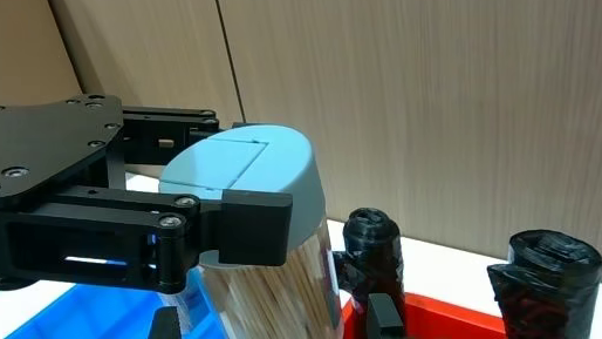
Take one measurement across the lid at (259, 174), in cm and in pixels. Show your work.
True size ≈ 4.8 cm
Endpoints: (194, 145), (325, 204)
Size in the image = √((325 − 194)² + (204 − 145)²) = 144 px
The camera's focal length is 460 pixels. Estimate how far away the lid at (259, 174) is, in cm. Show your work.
Distance from the camera = focal length × true size / size in the image = 460 × 4.8 / 144 = 15.3 cm
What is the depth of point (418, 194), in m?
0.532
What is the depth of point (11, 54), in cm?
76.0
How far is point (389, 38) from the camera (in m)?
0.466
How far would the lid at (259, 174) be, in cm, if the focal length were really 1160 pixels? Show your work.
Distance from the camera = focal length × true size / size in the image = 1160 × 4.8 / 144 = 38.7 cm
